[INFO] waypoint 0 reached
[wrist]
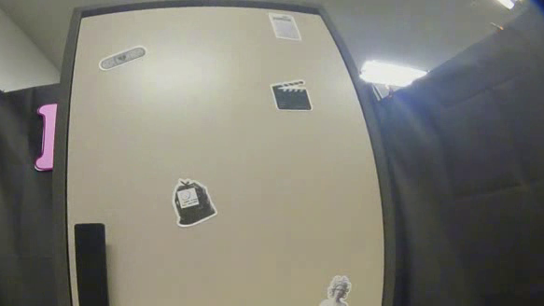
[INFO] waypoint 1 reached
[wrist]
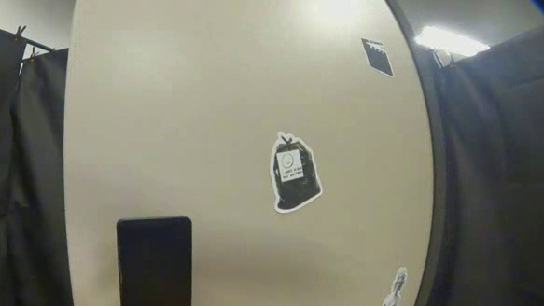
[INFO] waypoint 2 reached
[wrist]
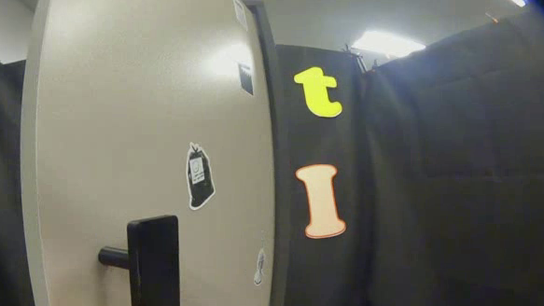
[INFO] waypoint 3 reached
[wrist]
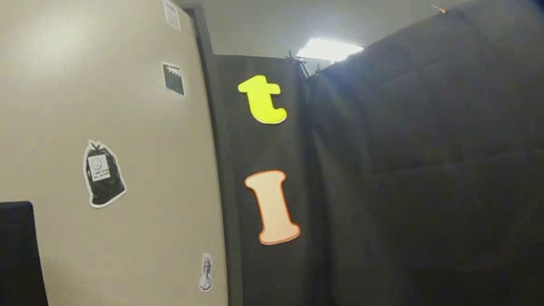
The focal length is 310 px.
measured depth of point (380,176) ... 51 inches
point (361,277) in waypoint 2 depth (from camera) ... 13 inches
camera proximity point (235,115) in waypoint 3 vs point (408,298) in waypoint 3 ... Point (408,298) in waypoint 3
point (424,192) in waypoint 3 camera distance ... 44 inches
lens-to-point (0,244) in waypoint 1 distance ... 24 inches
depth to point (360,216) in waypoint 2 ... 14 inches
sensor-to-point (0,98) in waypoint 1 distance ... 29 inches
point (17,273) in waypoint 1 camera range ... 25 inches
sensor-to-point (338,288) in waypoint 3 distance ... 50 inches
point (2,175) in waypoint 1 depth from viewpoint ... 28 inches
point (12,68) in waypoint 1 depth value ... 32 inches
